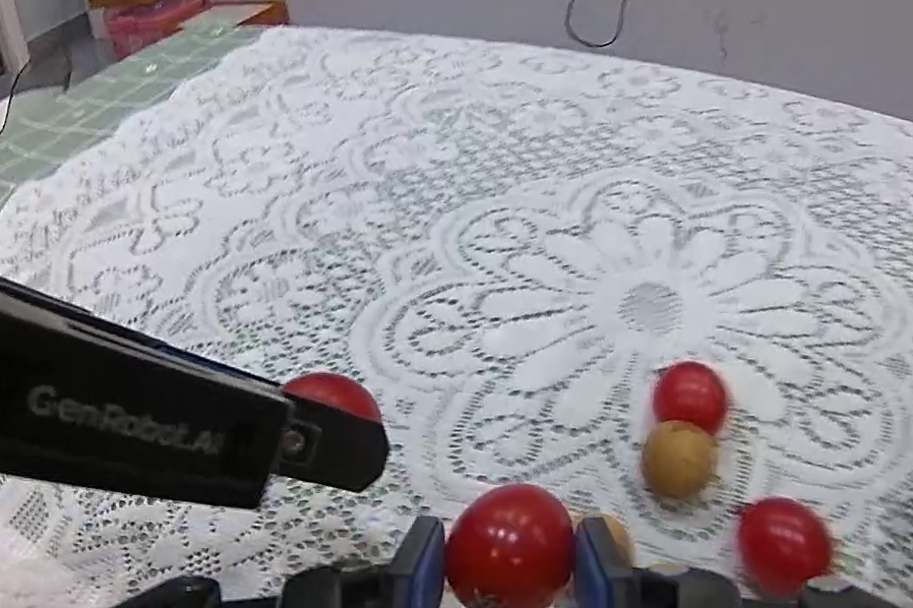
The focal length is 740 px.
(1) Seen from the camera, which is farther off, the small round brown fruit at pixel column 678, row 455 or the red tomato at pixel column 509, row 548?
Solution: small round brown fruit
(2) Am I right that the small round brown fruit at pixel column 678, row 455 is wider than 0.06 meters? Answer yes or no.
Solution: No.
